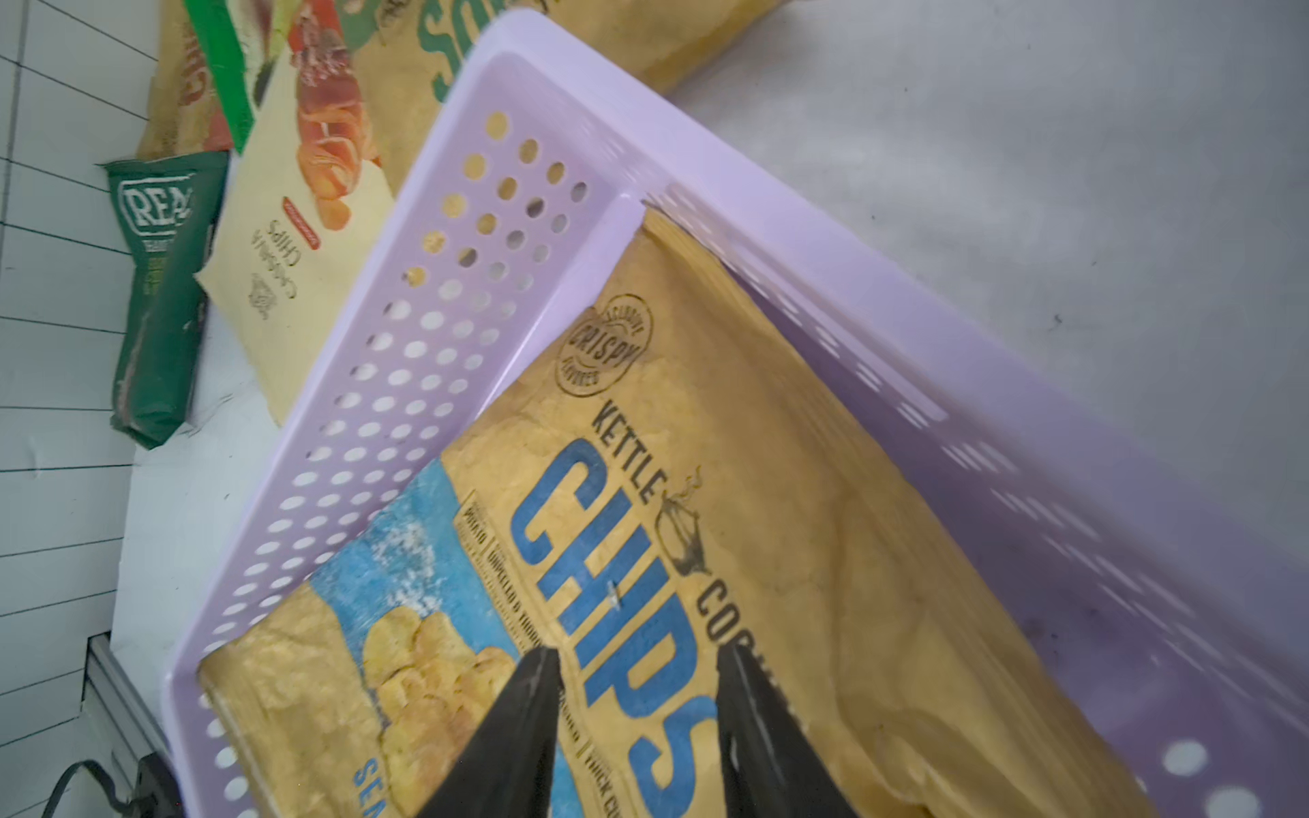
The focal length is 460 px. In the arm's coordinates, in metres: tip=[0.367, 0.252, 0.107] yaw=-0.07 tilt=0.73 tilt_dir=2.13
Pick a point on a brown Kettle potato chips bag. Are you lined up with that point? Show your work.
Brown Kettle potato chips bag: pixel (665, 506)
Where the gripper would land if lowered straight down: (715, 605)
Offset right in the image ~ -0.017 m
Offset up in the image ~ 0.026 m
Image right, in the arm's axes = (cos(yaw), sin(yaw)) = (cos(-0.07), sin(-0.07)) = (0.998, -0.070)
Image up, in the arm's axes = (-sin(yaw), cos(yaw)) = (0.070, 0.998)
Move = offset right * image right + offset up * image up = -0.017 * (0.998, -0.070) + 0.026 * (0.070, 0.998) = (-0.015, 0.027) m
Target = tip + move = (0.367, 0.252) + (-0.015, 0.027) = (0.352, 0.279) m
Length of the move = sqrt((-0.015)**2 + 0.027**2) = 0.031 m
Lined up (within 0.02 m)? 0.031 >= 0.02, so no
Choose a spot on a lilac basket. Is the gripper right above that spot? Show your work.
Lilac basket: pixel (1065, 498)
Where the gripper would land if lowered straight down: (715, 605)
Offset right in the image ~ 0.075 m
Offset up in the image ~ 0.034 m
Image right, in the arm's axes = (cos(yaw), sin(yaw)) = (cos(-0.07), sin(-0.07)) = (0.998, -0.070)
Image up, in the arm's axes = (-sin(yaw), cos(yaw)) = (0.070, 0.998)
Move = offset right * image right + offset up * image up = 0.075 * (0.998, -0.070) + 0.034 * (0.070, 0.998) = (0.077, 0.029) m
Target = tip + move = (0.367, 0.252) + (0.077, 0.029) = (0.444, 0.281) m
Length of the move = sqrt(0.077**2 + 0.029**2) = 0.082 m
Lined up (within 0.02 m)? 0.082 >= 0.02, so no
